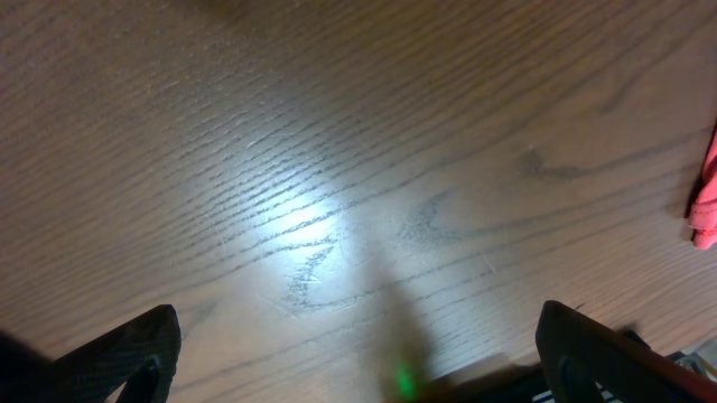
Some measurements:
Q1. Which of the point at (537, 219) and the point at (71, 168) is the camera farther from?
A1. The more distant is the point at (537, 219).

Q2. Can you estimate how far the point at (537, 219) is from the point at (210, 354)? (in inches)
A2. Looks like 9 inches.

Q3. What's the camera's distance to the point at (374, 249)? (in inches)
A3. The camera is 9 inches from the point at (374, 249).

